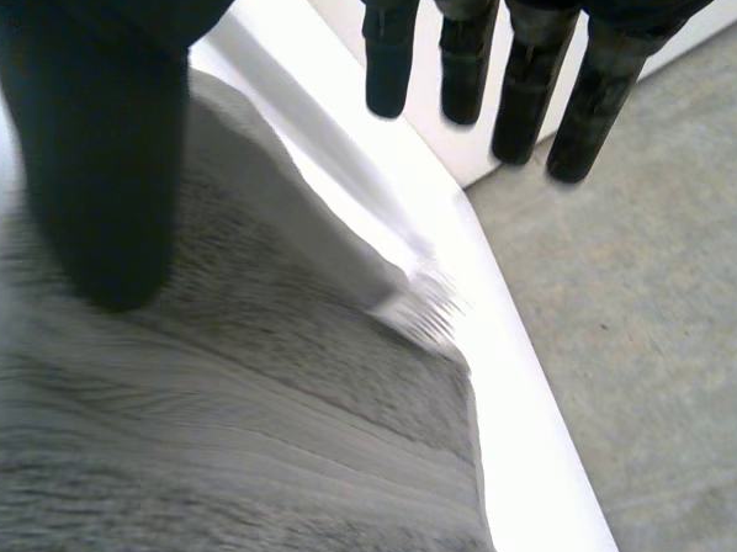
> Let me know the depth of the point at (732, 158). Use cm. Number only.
65.8
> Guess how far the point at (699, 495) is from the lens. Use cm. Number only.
52.2
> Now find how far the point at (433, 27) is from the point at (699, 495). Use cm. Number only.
66.8
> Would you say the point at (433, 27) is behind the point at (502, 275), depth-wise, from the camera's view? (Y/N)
N.
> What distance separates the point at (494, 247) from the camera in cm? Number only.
82.9
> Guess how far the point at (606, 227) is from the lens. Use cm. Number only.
72.5
